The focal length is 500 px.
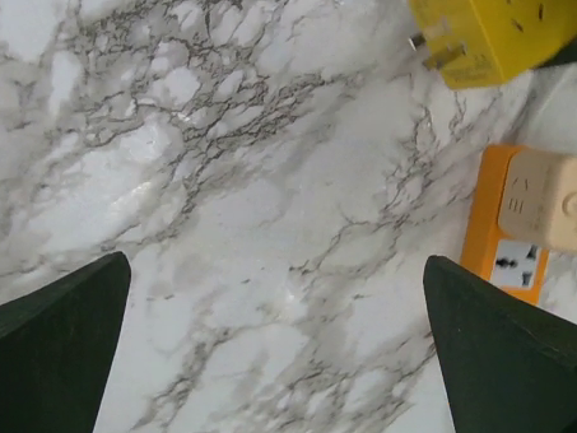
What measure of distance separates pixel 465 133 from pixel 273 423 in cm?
25.9

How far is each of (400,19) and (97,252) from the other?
258mm

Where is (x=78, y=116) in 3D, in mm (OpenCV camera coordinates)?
(-135, -64, 320)

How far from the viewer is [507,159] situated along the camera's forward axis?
32.7 cm

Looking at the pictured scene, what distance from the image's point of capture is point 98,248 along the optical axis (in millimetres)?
339

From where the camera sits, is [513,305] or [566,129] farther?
[566,129]

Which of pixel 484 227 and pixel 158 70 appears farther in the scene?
pixel 484 227

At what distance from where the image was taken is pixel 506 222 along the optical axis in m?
0.320

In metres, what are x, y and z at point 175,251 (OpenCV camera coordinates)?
(-0.078, 0.024, 0.346)

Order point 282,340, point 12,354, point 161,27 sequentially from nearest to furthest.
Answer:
point 12,354
point 161,27
point 282,340

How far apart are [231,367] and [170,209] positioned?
125mm

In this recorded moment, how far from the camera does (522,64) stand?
231 millimetres

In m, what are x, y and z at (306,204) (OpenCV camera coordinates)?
(0.013, -0.009, 0.350)

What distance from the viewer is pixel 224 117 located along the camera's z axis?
0.331 m

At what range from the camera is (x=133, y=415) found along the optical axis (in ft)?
1.203

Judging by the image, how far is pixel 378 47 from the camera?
334mm

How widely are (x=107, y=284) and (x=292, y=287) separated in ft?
0.768

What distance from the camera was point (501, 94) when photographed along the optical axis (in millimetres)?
350

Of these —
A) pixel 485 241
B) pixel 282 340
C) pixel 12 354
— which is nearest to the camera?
pixel 12 354

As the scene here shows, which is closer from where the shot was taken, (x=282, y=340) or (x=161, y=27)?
(x=161, y=27)

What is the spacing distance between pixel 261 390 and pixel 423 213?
0.583ft

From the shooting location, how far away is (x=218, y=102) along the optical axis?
0.328 meters

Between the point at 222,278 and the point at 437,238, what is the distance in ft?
0.523
